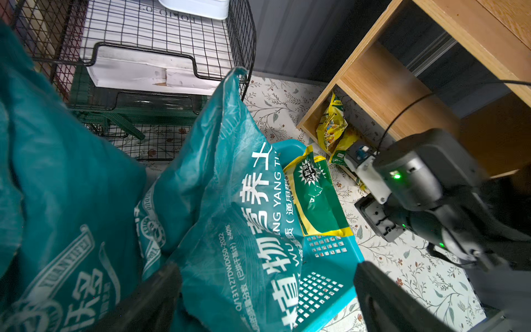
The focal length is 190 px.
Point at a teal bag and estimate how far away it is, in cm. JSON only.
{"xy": [214, 215], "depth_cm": 15.8}
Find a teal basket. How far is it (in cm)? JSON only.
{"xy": [332, 256], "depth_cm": 34.6}
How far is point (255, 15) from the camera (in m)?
0.448
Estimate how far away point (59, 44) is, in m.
0.238
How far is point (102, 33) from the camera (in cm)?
21.1
